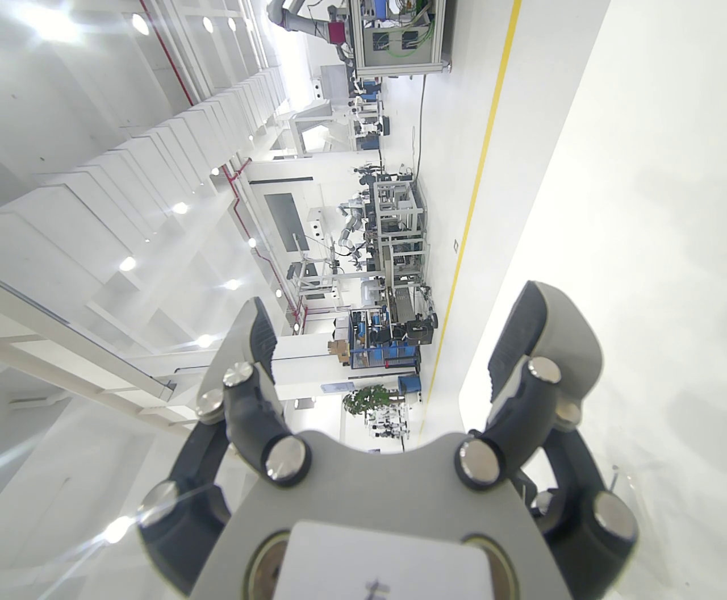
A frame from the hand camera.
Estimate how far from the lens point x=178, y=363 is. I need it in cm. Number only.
596.7
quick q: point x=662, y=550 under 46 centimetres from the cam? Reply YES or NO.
YES.
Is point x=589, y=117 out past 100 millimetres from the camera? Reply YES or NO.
YES.
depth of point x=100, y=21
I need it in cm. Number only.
586.3
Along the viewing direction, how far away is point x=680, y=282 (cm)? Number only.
19.6
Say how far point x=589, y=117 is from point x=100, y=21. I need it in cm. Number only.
1076.8
